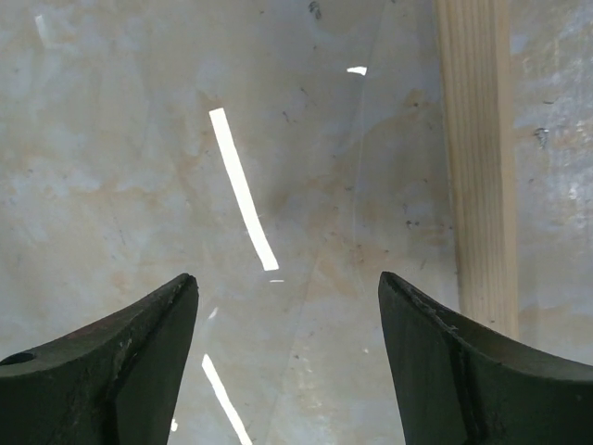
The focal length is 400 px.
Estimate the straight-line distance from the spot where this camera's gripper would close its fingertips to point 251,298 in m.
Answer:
0.05

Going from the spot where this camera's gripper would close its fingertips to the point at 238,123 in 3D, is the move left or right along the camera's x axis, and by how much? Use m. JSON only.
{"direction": "left", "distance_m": 0.020}

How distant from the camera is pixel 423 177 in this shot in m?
0.14

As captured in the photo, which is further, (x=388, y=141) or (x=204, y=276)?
(x=204, y=276)

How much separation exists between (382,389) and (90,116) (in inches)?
7.30

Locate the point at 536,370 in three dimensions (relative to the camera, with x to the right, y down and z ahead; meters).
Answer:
(0.039, 0.024, 0.064)

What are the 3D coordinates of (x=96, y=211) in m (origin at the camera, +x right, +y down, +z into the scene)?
(-0.101, -0.005, 0.202)

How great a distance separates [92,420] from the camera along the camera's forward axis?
2.82 inches

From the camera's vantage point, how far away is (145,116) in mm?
170

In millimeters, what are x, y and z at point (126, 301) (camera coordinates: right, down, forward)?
(-95, 44, 224)

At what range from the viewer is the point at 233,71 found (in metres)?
0.15

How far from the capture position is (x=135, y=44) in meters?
0.16

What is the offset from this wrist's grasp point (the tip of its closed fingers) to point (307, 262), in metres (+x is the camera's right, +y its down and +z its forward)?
(0.008, -0.004, 0.026)

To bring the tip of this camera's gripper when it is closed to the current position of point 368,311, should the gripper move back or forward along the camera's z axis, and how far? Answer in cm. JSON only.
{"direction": "forward", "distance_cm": 2.7}

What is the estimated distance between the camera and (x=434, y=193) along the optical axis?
0.14 m

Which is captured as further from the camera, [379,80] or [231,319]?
[231,319]

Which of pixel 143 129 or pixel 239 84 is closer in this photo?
pixel 239 84

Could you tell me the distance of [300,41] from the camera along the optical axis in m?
0.14

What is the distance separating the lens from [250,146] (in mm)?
161

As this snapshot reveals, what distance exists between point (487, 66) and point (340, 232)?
0.256 feet

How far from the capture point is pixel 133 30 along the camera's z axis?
156mm

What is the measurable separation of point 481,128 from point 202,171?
109 mm

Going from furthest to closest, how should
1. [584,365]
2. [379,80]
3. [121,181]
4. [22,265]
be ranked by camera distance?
[22,265] > [121,181] > [379,80] > [584,365]

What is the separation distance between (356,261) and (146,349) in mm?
94

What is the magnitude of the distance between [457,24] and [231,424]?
0.769 ft

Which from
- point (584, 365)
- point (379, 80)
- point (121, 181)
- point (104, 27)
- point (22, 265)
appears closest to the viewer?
point (584, 365)
